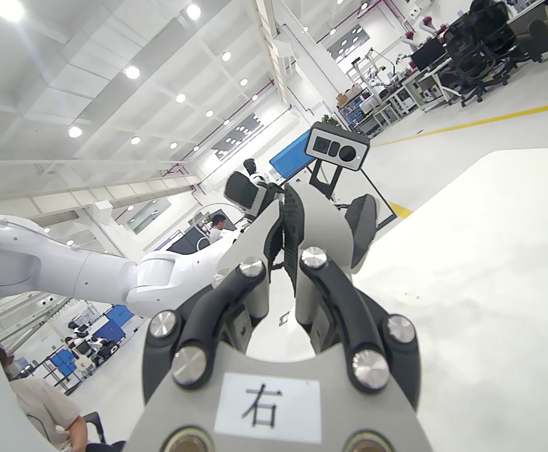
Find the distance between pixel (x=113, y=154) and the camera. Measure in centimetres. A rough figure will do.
515 cm.
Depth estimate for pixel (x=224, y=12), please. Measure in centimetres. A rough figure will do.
387 cm.
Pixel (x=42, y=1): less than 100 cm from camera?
No.
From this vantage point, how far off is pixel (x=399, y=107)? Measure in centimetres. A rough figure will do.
581 cm.
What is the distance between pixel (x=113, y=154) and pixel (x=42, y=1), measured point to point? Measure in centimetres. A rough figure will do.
337 cm.
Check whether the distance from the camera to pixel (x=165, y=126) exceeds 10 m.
No.
